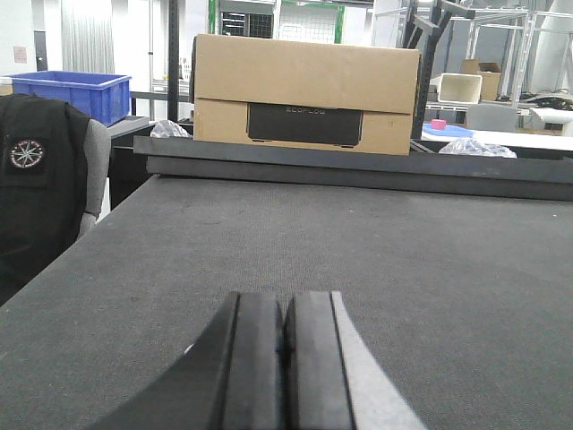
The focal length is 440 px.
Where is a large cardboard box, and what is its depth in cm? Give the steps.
Position in the image: (304, 90)
Edge pixels: (191, 86), (413, 103)
Apparent size = √((413 − 191)² + (103 − 86)²) = 223 px
Actual size ≈ 47.3 cm
Depth = focal length × actual size / apparent size = 440 × 47.3 / 223 = 93.3 cm
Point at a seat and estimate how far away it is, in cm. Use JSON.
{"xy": [95, 168], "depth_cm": 112.7}
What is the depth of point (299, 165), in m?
0.918
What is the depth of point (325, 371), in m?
0.081
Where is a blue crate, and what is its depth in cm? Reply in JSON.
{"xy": [72, 90], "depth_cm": 152.4}
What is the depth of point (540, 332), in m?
0.435
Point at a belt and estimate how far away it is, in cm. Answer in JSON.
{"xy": [358, 233], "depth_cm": 67.7}
